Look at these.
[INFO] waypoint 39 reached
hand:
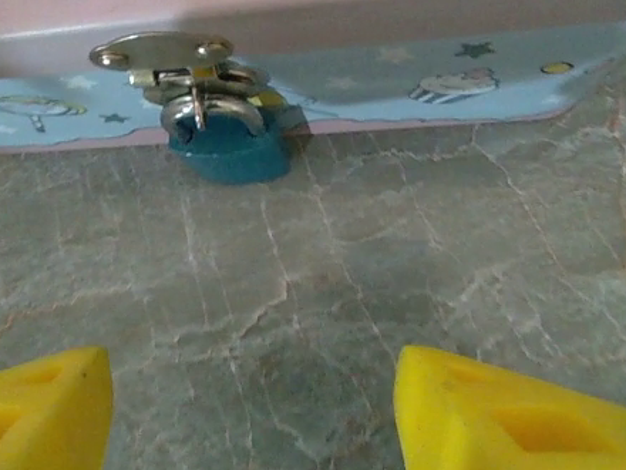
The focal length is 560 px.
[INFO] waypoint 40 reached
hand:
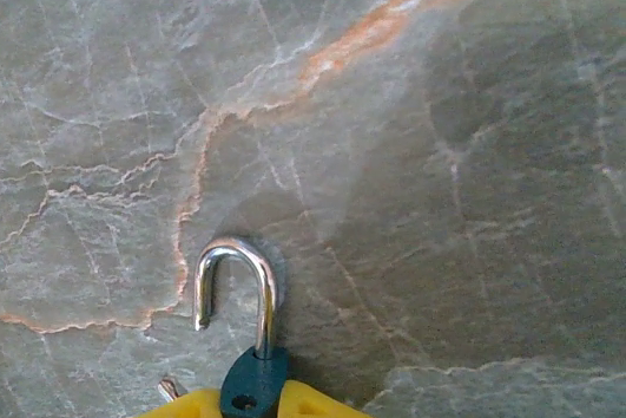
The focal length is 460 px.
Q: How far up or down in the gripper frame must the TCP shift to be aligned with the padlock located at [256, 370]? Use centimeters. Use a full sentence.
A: Aligning the fingers with the padlock located at [256, 370], as seen in the wrist camera, takes a vertical move of 0.7 centimeters up.
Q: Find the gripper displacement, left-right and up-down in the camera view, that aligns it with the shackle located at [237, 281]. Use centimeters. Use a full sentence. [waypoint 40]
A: To line the gripper up with the shackle located at [237, 281], it should move 0.4 centimeters left and 1.9 centimeters up.
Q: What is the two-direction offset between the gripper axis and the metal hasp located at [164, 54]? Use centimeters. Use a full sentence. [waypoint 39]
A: You point straight at the metal hasp located at [164, 54] after moving 1.4 centimeters left and 5.0 centimeters up.
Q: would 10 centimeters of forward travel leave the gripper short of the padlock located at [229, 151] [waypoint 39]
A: no
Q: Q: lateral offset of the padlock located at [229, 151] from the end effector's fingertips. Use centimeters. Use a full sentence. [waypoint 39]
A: To be in line with the padlock located at [229, 151], the fingertips should slide 0.5 centimeters left.
